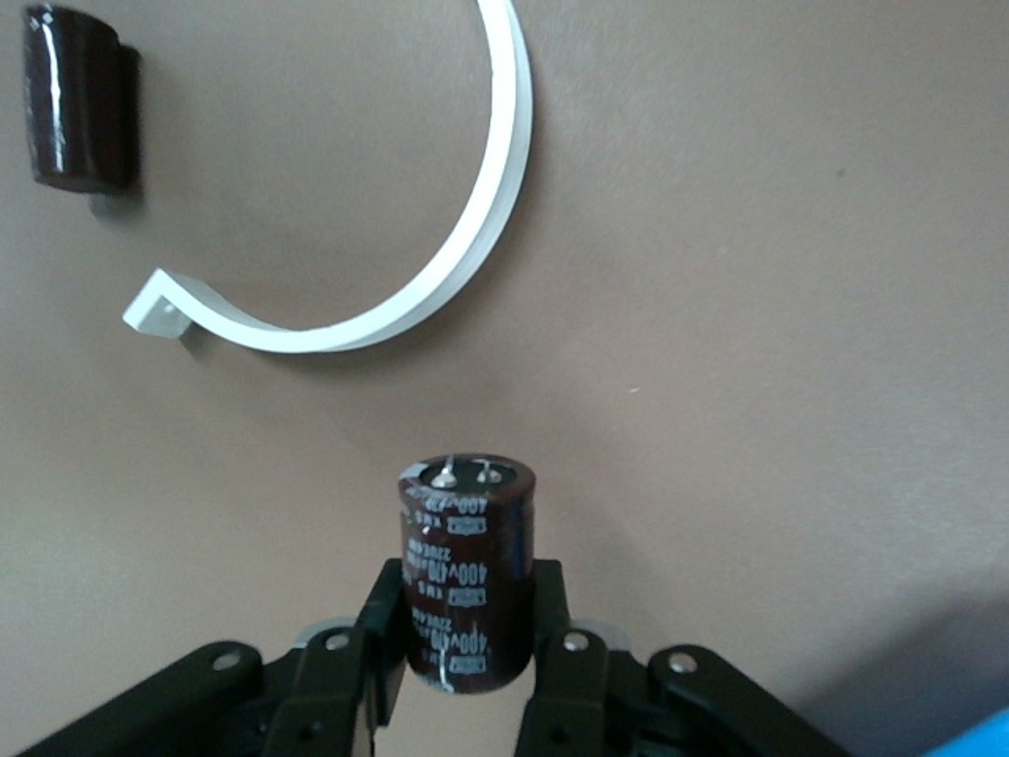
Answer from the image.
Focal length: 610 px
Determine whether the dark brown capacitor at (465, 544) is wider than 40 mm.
No
